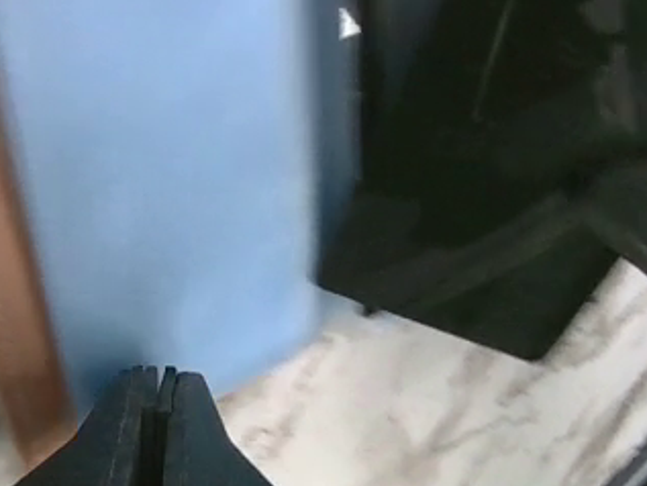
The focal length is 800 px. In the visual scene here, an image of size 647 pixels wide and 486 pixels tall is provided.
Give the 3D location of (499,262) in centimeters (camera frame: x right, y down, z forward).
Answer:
(3.5, 0.4, 16.9)

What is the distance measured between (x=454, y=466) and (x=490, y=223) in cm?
12.8

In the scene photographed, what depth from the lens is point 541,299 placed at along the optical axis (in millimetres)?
175

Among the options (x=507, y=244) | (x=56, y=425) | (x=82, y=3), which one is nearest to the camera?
(x=82, y=3)

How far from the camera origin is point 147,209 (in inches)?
5.34

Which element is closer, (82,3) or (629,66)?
(82,3)

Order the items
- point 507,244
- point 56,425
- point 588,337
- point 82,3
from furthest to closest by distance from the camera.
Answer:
point 588,337, point 507,244, point 56,425, point 82,3

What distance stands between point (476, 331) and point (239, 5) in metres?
0.090

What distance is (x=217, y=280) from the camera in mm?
153

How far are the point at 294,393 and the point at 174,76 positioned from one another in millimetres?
94

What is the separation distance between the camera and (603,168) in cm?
15.4

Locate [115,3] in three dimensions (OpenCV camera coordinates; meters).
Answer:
(-0.031, -0.036, 0.118)

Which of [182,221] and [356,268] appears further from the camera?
[356,268]

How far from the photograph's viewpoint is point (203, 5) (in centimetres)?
12.8

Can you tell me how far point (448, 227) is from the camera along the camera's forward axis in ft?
0.549

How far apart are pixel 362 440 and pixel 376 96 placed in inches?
4.16

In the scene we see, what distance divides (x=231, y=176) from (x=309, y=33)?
1.11 inches

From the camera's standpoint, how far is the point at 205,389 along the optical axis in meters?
0.127

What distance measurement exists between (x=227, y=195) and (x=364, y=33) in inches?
1.51

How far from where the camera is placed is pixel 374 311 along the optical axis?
0.631 ft

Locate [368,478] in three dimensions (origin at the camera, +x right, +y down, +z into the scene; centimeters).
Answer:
(1.3, 6.9, 23.4)

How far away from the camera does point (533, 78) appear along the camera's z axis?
6.07 inches

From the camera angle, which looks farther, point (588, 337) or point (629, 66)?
point (588, 337)
